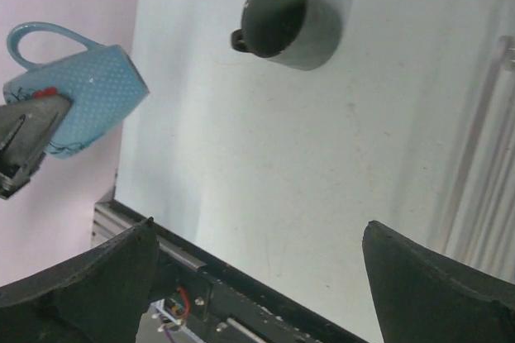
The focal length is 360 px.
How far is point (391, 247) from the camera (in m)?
0.116
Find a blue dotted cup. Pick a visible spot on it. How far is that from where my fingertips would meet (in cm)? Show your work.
Where the fingertips would meet: at (259, 227), depth: about 14.9 cm
Blue dotted cup: at (93, 75), depth: about 30.7 cm
Forward = object depth - fingertip depth = 30.7 - 14.9 = 15.8 cm
Right of the fingertips: about -14.6 cm
Down from the fingertips: about -11.4 cm
Distance = sqrt(forward^2 + right^2 + down^2) = sqrt(15.8^2 + (-14.6)^2 + (-11.4)^2) = 24.3 cm
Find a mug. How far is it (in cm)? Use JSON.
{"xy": [305, 23], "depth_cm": 36.2}
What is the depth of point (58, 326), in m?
0.076
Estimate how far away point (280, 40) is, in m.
0.457
